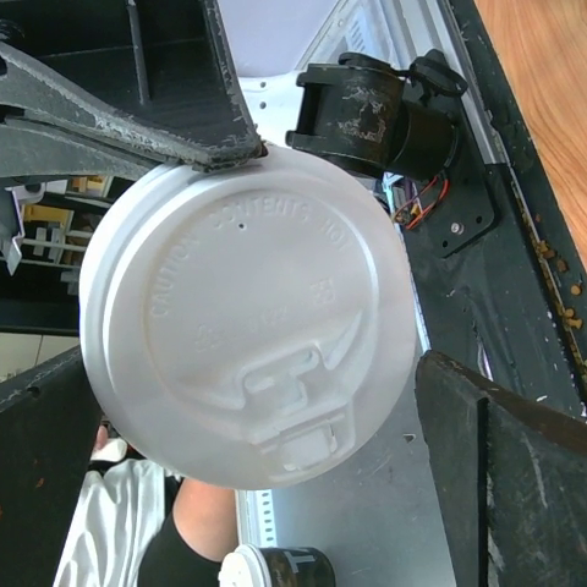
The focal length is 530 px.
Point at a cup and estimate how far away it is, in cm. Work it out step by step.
Position in the image: (262, 565)
Edges: (223, 565), (330, 565)
Size in pixels = 330 - 223 = 107 px
True size: about 11.7 cm
Depth = focal length * true size / size in pixels = 530 * 11.7 / 107 = 58.0 cm
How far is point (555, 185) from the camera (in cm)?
38.1
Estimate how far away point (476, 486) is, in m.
0.10
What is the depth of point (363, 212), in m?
0.13
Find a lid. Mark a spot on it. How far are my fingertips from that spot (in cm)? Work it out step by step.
Where the fingertips would meet: pixel (259, 354), depth: about 14.9 cm
Lid: pixel (248, 305), depth: about 12.2 cm
Forward = object depth - fingertip depth = 12.2 - 14.9 = -2.7 cm
Right of the fingertips: about -0.2 cm
Down from the fingertips: about -1.5 cm
Straight-line distance = sqrt(forward^2 + right^2 + down^2) = sqrt((-2.7)^2 + (-0.2)^2 + (-1.5)^2) = 3.1 cm
